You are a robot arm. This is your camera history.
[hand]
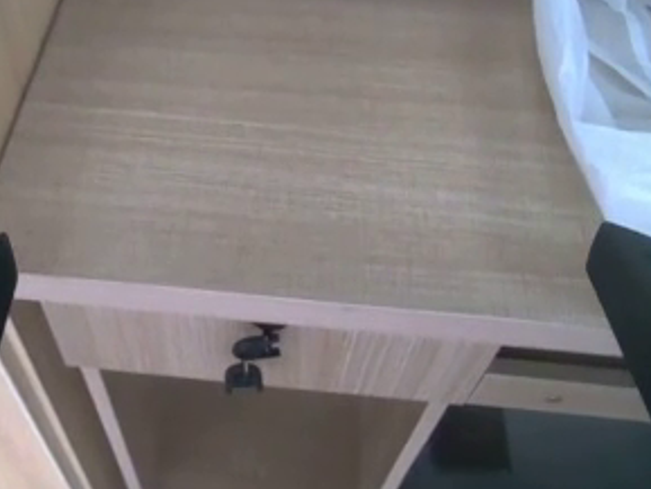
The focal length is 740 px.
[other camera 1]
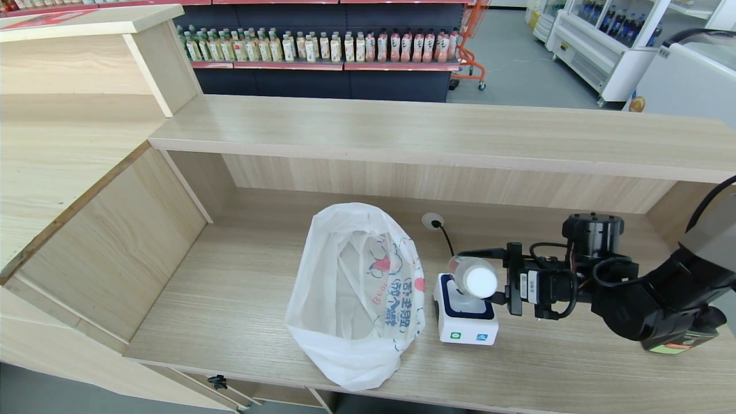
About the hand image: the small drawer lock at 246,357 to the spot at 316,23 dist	25 cm
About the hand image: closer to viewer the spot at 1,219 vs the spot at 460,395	the spot at 1,219
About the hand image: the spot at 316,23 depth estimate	55 cm
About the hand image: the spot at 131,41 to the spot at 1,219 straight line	17 cm
